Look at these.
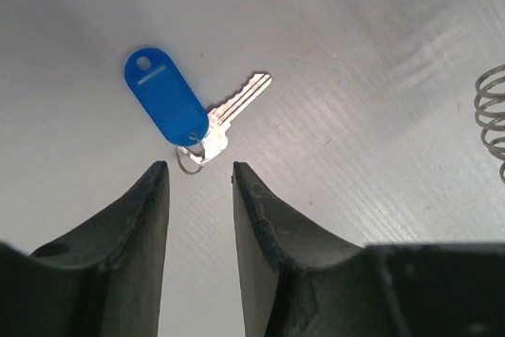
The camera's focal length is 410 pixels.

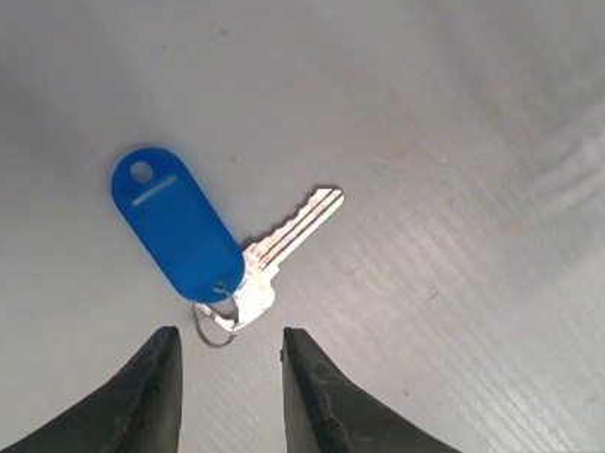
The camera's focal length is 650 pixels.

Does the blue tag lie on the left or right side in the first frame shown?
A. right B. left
B
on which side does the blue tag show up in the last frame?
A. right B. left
B
